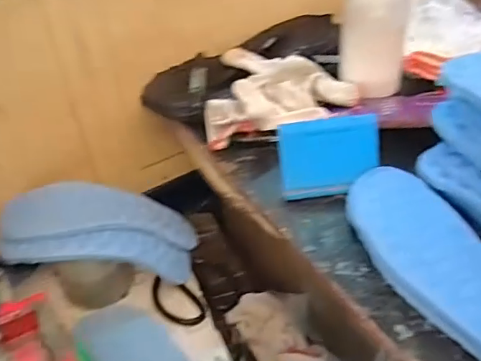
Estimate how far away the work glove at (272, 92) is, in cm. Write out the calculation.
Edge pixels: (205, 134), (358, 89)
Actual span ≈ 18.6 cm
Apparent span = √((358 - 205)² + (134 - 89)²) = 159 px
Focal length ≈ 510 px
Distance from the camera = focal length · actual span / apparent span = 510 · 18.6 / 159 = 59.7 cm
